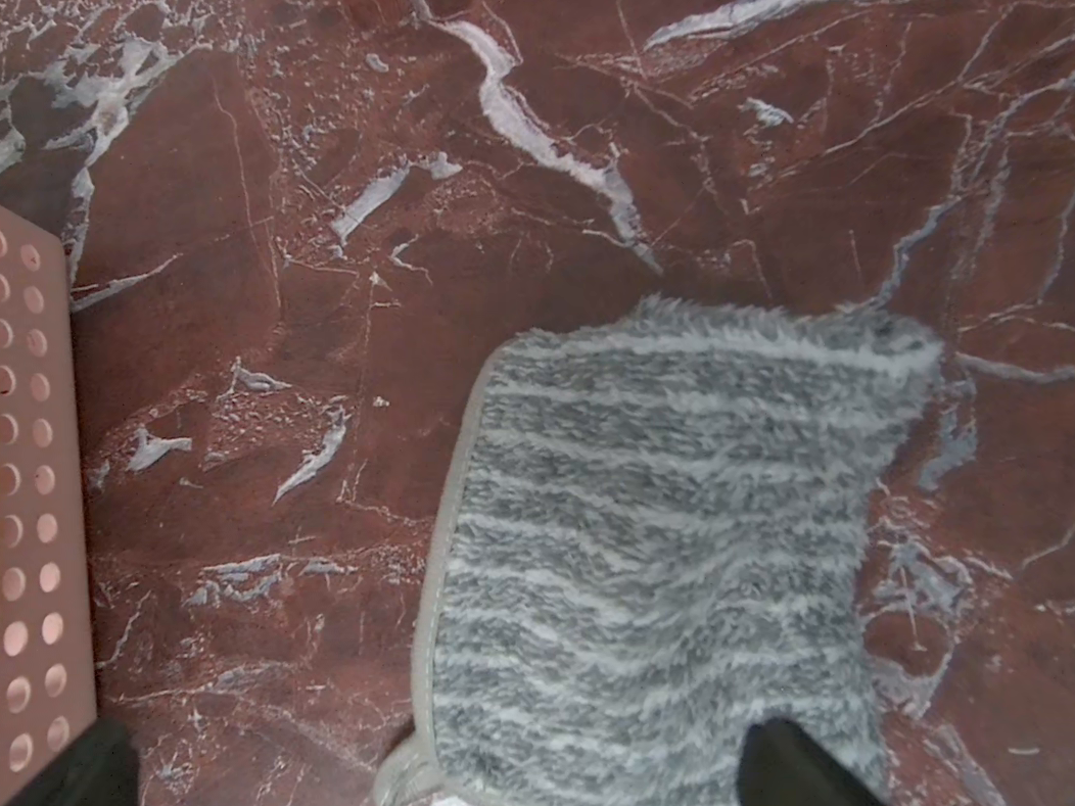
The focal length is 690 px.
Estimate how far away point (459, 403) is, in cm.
22.9
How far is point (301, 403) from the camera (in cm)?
23.9
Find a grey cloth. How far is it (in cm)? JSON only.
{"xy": [661, 565], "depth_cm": 16.4}
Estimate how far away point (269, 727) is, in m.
0.224
